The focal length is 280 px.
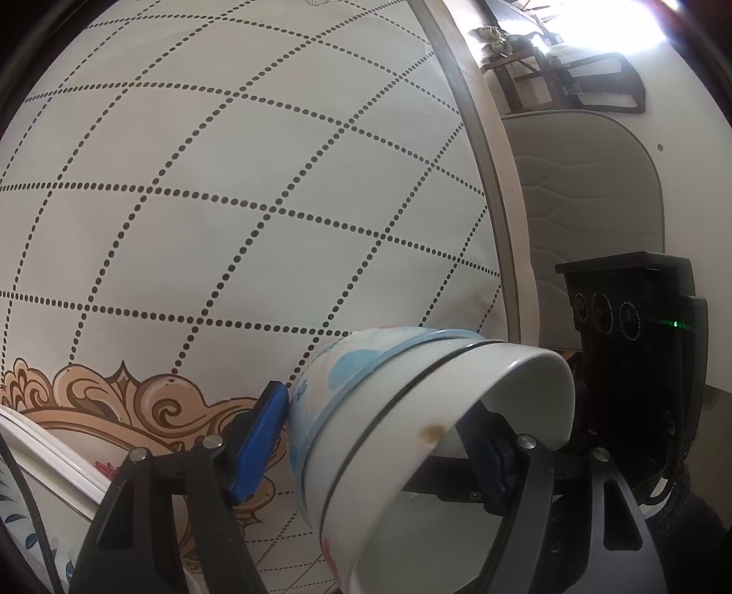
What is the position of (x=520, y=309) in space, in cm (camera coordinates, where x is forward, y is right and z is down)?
(24.0, 14.6, -0.1)

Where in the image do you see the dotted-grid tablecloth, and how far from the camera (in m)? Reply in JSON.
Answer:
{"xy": [228, 205], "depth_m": 0.110}

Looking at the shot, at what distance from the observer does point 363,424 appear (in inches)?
3.11

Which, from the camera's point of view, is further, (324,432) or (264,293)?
(264,293)

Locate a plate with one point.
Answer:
[50, 461]

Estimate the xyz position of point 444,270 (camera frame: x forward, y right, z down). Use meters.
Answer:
(0.180, 0.050, -0.027)

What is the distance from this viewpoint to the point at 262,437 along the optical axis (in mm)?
85

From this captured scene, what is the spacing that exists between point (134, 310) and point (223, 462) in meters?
0.08

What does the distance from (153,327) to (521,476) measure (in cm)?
15.5

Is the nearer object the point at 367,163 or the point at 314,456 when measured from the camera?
the point at 314,456

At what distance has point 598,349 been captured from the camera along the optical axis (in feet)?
0.39

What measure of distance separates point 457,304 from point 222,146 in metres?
0.17

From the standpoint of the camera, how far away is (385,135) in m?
0.14

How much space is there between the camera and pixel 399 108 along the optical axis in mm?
141

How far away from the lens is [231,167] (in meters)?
0.11

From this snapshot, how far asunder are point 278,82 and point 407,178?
9.4cm

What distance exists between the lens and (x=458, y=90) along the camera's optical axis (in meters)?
0.16

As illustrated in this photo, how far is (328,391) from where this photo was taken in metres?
0.10
